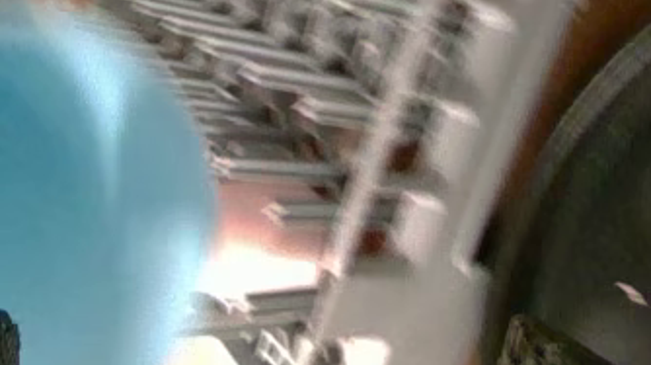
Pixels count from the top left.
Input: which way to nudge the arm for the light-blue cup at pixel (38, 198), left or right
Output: My answer: left.
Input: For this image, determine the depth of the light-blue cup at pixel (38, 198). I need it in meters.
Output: That's 0.132 m.
